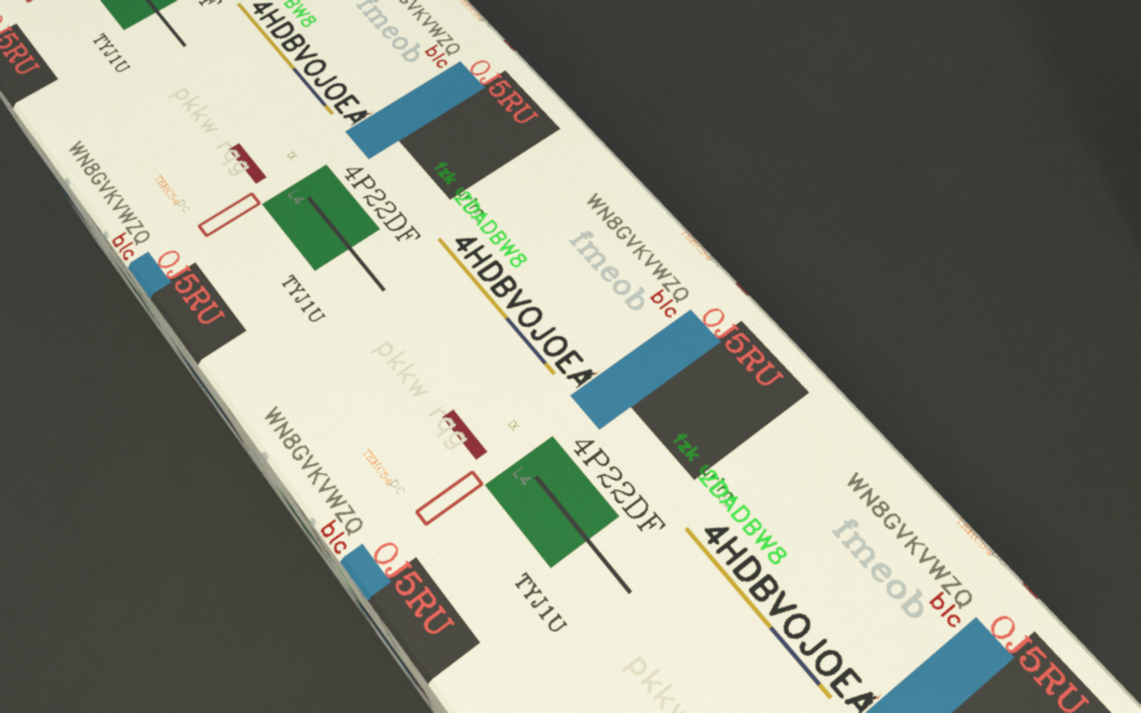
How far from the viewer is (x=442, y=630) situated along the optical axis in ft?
0.547

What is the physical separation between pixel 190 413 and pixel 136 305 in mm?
29

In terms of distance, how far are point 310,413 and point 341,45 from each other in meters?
0.065

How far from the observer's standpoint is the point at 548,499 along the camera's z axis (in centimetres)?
17.4

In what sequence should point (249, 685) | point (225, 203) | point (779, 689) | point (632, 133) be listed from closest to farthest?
point (779, 689) → point (225, 203) → point (249, 685) → point (632, 133)

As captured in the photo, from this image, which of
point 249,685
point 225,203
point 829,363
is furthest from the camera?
point 829,363

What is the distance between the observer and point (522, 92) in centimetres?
20.4

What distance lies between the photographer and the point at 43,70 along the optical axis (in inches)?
8.14

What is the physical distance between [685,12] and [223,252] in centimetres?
15.4

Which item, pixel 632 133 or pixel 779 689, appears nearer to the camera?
pixel 779 689

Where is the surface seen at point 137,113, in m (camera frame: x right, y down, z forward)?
(-0.069, -0.039, 0.203)

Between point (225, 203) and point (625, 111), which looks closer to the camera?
point (225, 203)

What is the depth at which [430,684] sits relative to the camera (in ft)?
0.539

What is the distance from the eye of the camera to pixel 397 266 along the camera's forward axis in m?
0.191

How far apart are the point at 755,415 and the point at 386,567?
0.181ft

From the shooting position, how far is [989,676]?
164 millimetres

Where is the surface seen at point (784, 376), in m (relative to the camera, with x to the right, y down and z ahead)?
(0.031, 0.003, 0.182)

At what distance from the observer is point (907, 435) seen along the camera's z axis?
25.8 centimetres

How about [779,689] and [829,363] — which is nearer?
[779,689]

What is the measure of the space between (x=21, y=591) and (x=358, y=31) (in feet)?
0.414

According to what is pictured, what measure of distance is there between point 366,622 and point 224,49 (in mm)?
107

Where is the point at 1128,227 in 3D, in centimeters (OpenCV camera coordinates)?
(12.2, -2.8, 27.9)

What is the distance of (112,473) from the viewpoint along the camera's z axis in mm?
256
